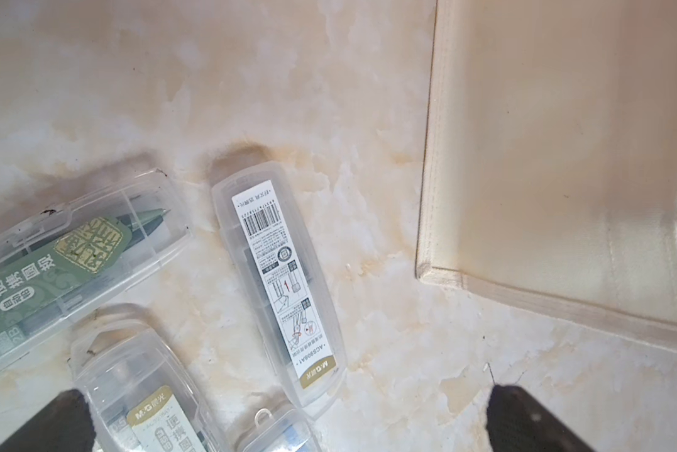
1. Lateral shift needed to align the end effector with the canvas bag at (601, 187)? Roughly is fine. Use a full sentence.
The horizontal offset in the image from the tool tip to the canvas bag is 16 cm right.
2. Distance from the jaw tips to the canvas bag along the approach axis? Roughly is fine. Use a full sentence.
Ignoring sideways offset, the canvas bag is ahead of the fingertips along the gripper's axis by 13 cm.
